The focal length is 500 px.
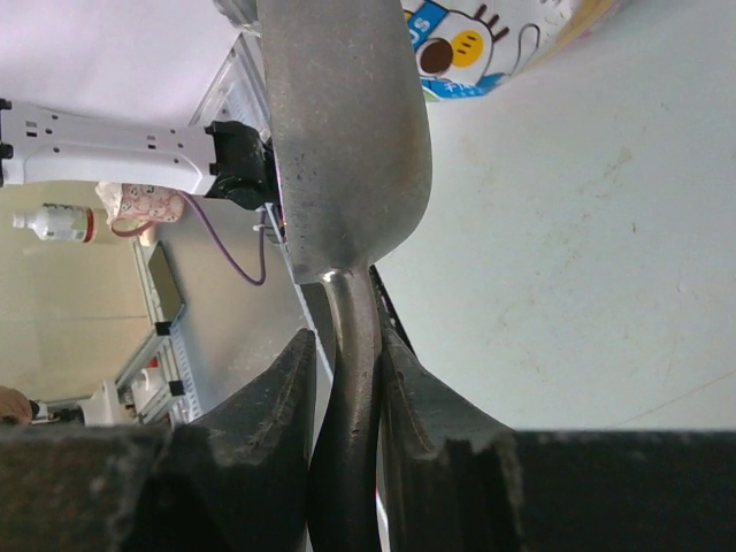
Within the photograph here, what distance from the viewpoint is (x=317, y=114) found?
11.4 cm

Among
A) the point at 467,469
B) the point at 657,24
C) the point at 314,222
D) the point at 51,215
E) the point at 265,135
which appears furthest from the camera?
the point at 51,215

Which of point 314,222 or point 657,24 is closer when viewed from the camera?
point 314,222

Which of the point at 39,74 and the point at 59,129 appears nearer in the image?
the point at 59,129

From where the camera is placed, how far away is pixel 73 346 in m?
1.789

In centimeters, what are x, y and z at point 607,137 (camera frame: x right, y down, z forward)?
(19.2, -11.1, 40.2)

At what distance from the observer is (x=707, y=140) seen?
35.6cm

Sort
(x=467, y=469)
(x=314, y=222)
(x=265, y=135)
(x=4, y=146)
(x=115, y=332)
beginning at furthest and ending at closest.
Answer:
1. (x=115, y=332)
2. (x=265, y=135)
3. (x=4, y=146)
4. (x=314, y=222)
5. (x=467, y=469)

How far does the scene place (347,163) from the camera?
0.380 ft

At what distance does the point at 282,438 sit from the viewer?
0.080 metres

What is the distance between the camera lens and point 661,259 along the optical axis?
37.4 cm

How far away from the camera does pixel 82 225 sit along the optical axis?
98.1cm

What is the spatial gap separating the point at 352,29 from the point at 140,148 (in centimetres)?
43.8

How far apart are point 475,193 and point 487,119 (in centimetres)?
7.2

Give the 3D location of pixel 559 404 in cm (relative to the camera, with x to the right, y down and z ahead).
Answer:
(16.1, 10.8, 42.4)

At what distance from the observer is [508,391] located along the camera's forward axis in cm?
45.6

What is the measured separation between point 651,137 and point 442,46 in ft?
0.608

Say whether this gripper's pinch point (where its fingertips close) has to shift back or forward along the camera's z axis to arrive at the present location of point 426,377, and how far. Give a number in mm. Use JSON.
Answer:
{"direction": "back", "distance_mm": 48}

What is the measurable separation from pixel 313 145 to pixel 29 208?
1057 millimetres

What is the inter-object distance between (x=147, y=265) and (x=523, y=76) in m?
0.818

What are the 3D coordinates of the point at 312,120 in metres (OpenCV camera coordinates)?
(-0.013, -0.036, 0.114)

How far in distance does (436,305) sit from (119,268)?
1.492 m

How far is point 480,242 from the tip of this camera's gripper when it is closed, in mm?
354

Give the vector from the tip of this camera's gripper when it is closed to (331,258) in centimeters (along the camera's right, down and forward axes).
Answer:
(-0.2, -2.2, -3.1)

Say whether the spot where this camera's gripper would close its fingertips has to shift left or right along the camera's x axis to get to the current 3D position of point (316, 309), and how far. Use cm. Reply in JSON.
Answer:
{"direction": "left", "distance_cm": 6.0}

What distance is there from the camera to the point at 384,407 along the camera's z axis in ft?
0.374

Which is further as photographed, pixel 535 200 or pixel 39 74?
pixel 39 74
